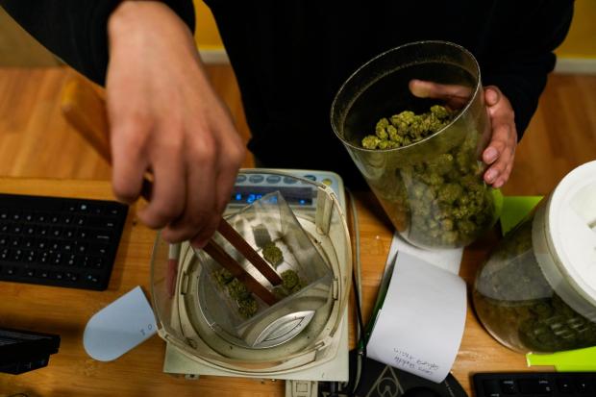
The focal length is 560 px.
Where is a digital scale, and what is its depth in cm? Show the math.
Location: (288, 331)
Opposite edges: (188, 377), (344, 192)
Apparent span = √((344 - 188)² + (377 - 192)²) = 242 px
Physical span ≈ 22.6 cm
Distance from the camera = focal length × physical span / apparent span = 560 × 22.6 / 242 = 52.3 cm
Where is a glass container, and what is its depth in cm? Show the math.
Location: (431, 162)
Opposite edges: (392, 49), (454, 247)
Apparent span = √((454 - 392)² + (247 - 49)²) = 207 px
Physical span ≈ 19.2 cm
Distance from the camera = focal length × physical span / apparent span = 560 × 19.2 / 207 = 51.9 cm
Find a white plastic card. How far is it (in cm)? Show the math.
Location: (119, 327)
Opposite edges: (87, 353), (148, 302)
Apparent span = √((148 - 87)² + (353 - 302)²) = 80 px
Physical span ≈ 8.5 cm
Distance from the camera = focal length × physical span / apparent span = 560 × 8.5 / 80 = 59.5 cm
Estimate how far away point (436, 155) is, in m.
0.476
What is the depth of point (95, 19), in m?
0.393
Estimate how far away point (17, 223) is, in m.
0.659
